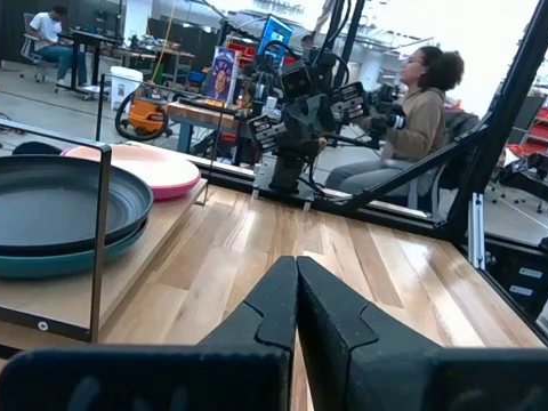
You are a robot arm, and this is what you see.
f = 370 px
Q1. At which pixel can you see a dark teal plate, and how far away, in cm?
A1. (x=23, y=262), 26.4 cm

Q2. Quick one: depth of the shelf near (x=35, y=284)? Use a full sentence.
A2. The camera's distance to the shelf near (x=35, y=284) comes out to 28.9 cm.

